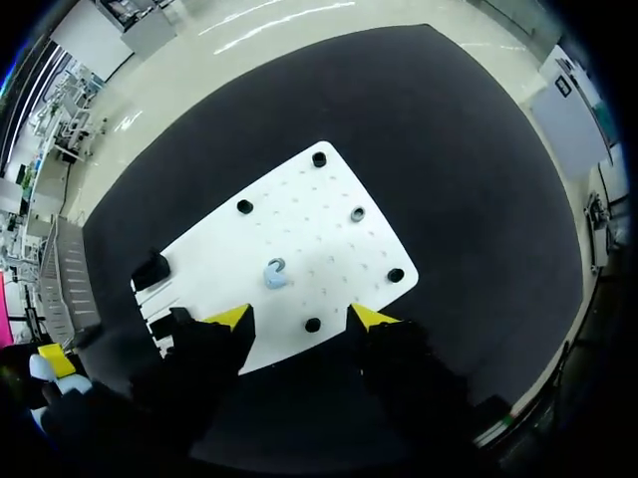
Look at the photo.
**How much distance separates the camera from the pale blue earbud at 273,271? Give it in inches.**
6.4 inches

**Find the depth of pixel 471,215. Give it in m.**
0.166 meters

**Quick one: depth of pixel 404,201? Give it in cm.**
17.8 centimeters

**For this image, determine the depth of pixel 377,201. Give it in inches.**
7.1 inches

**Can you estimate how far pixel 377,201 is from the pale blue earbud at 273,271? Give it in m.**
0.108 meters

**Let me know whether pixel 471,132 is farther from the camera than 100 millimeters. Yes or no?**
yes

